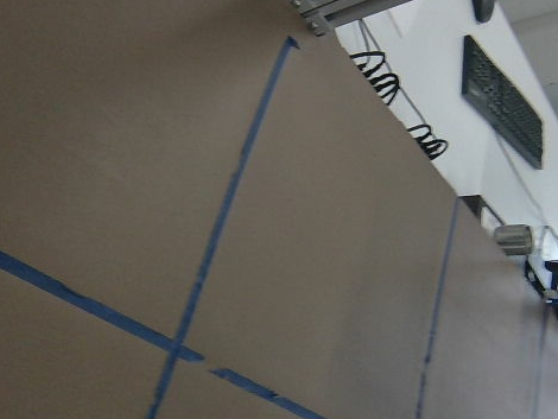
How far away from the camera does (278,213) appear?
55.0 cm

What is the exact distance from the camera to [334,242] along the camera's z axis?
24.21 inches

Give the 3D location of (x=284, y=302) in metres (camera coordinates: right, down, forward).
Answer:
(0.005, 0.092, 0.547)

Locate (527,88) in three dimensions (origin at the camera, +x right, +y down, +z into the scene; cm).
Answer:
(61.5, -30.0, 139.7)

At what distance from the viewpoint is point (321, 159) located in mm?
610

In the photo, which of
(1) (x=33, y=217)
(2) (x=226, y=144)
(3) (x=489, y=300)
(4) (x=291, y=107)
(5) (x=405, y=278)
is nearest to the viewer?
(1) (x=33, y=217)

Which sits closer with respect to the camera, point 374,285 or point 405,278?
point 374,285

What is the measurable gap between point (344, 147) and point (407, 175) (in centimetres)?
14.4

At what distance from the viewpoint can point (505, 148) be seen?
1.24 meters

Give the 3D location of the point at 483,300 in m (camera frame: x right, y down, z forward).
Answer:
(0.329, 0.147, 0.897)

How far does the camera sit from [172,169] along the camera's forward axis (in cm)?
45.8

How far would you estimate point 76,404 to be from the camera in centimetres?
37.9

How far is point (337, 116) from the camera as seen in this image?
0.64 m

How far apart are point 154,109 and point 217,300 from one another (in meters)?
0.17

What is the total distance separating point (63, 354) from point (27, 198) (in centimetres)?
11.0

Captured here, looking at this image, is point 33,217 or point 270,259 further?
point 270,259

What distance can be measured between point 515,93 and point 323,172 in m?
0.89

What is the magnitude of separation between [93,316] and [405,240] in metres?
0.45

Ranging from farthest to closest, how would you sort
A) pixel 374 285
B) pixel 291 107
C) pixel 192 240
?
pixel 374 285 > pixel 291 107 > pixel 192 240

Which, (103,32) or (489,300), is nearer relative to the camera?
(103,32)

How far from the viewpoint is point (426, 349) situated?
74.8 cm

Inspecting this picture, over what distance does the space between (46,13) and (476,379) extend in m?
0.77

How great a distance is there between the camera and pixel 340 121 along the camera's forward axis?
642mm
